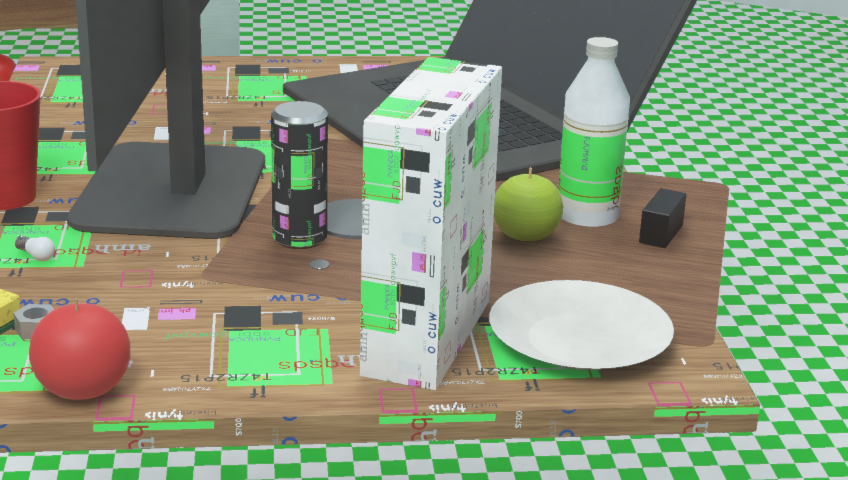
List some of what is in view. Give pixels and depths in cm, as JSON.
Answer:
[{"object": "bulb", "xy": [36, 247], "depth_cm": 137.2}, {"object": "bottle", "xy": [594, 139], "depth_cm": 145.4}]

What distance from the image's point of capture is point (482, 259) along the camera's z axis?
50.61 inches

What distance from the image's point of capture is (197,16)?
57.89 inches

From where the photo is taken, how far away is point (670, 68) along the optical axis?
4005 mm

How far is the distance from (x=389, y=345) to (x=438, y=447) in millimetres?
1136

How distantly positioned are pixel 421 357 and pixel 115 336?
0.24 meters

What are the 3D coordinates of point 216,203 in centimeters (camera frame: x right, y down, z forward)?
(-20.8, -3.7, 149.1)

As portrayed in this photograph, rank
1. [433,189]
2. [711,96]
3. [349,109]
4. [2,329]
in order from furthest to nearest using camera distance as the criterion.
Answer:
[711,96] → [349,109] → [2,329] → [433,189]

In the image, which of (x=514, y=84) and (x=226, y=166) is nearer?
(x=226, y=166)

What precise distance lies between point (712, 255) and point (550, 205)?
167mm

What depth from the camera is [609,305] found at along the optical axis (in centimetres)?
131.7

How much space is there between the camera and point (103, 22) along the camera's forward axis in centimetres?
121.6

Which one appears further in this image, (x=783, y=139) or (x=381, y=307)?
(x=783, y=139)

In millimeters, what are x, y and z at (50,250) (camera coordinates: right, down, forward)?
(-346, 10, 1376)

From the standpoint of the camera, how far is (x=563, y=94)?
174.1 centimetres

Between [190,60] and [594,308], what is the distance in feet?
1.52

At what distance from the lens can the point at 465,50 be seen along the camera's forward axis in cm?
190.2

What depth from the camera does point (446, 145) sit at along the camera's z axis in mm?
1107
